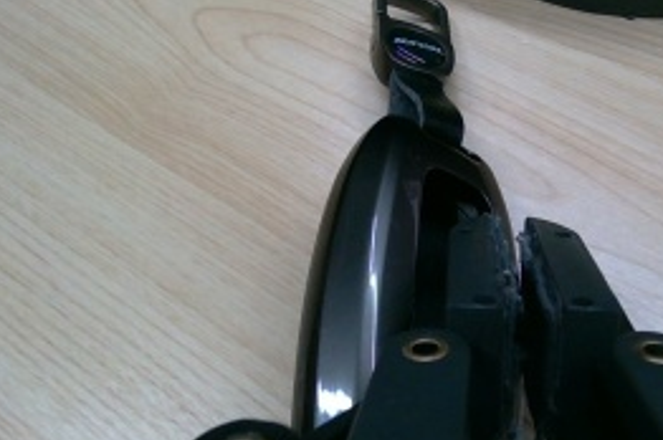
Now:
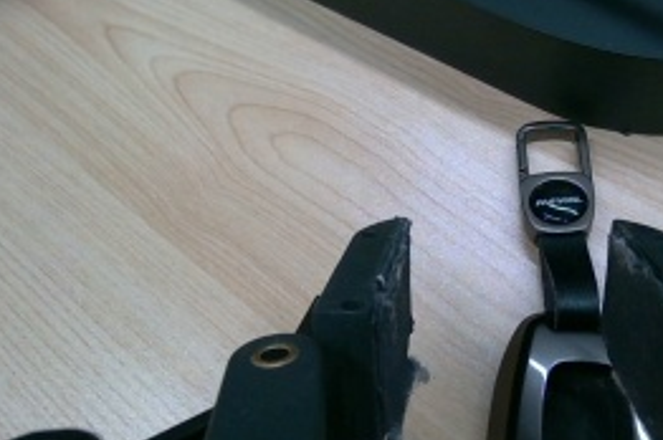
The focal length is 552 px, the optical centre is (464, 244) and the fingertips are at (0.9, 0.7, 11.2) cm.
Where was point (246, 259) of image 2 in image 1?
[223, 158]
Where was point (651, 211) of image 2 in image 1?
out of view
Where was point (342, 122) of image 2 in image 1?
[323, 20]
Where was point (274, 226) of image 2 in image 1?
[254, 124]
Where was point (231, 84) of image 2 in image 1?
out of view
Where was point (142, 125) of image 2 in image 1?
[94, 33]
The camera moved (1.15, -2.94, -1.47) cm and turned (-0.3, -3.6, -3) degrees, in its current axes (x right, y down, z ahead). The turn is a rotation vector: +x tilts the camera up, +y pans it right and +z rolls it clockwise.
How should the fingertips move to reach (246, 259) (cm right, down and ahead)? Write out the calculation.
In image 1: (223, 158)
Lens distortion: small
Without the rotation = (223, 158) rotated by (0.3, 3.6, 3) degrees = (268, 146)
Disparity in y = 146 - 259 = -113 px
Pixels from centre = 146 - 244 = -98 px
Depth = (focal length * move down - pixels from centre * move ahead) / disparity = (552 * (-2.94) - (-98) * (-1.47)) / (-113) = (-1622.88 - 144.06) / (-113) = -1766.94 / (-113) = 15.6 cm
Right of the camera = (x - centre x) * depth / focal length = (246 - 464) * 15.6 / 552 = -6.2 cm
Down from the camera = (y - centre y) * depth / focal length = (259 - 244) * 15.6 / 552 = 0.4 cm
Offset = (right, down, depth) - fingertips = (-6.2, 0.4, 15.6) - (0.9, 0.7, 11.2) = (-7.1, -0.3, 4.4) cm
If I closed now, would that point be between the fingertips? no
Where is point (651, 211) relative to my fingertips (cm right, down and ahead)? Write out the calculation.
In image 1: out of view, so can't triangulate
Depth by eye ~ 15.7 cm
Right of the camera = (x - centre x) * depth / focal length = (651 - 464) * 15.7 / 552 = 5.3 cm
Down from the camera = (y - centre y) * depth / focal length = (211 - 244) * 15.7 / 552 = -0.9 cm
Offset = (right, down, depth) - fingertips = (5.3, -0.9, 15.7) - (0.9, 0.7, 11.2) = (4.4, -1.6, 4.5) cm
If I closed now, would that point be between the fingertips? no
